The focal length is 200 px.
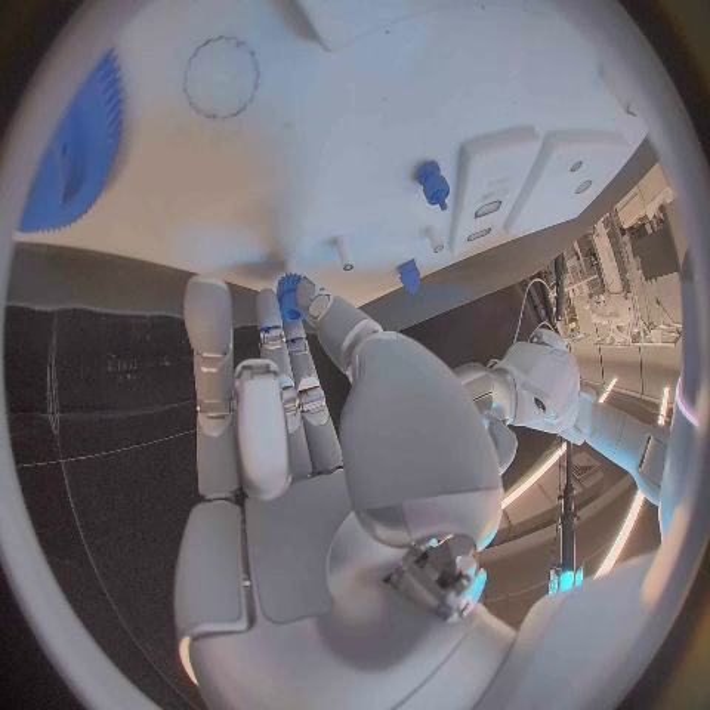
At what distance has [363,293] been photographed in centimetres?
23.8

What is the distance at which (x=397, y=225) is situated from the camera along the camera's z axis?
0.423ft

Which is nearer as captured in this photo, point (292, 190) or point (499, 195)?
point (292, 190)

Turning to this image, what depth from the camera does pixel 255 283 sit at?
140 millimetres

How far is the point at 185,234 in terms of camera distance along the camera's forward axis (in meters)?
0.072

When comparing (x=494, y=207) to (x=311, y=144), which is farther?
(x=494, y=207)

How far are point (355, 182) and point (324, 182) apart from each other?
0.016 m

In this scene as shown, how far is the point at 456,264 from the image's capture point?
227 millimetres

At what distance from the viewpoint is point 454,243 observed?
0.520 ft

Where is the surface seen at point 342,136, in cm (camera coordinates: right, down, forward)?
(-0.2, -6.9, 6.1)

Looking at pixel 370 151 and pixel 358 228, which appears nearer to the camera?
pixel 370 151

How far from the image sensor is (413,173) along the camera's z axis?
0.284 feet

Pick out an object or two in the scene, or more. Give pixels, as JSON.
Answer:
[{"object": "blue gear", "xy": [74, 141]}, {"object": "board", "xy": [342, 89]}]

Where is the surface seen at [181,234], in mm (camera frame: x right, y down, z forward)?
(-82, -48, 71)

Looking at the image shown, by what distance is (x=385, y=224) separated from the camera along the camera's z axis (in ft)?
0.407

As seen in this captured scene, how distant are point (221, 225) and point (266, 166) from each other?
0.036 metres

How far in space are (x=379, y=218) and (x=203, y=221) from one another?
10.1 centimetres
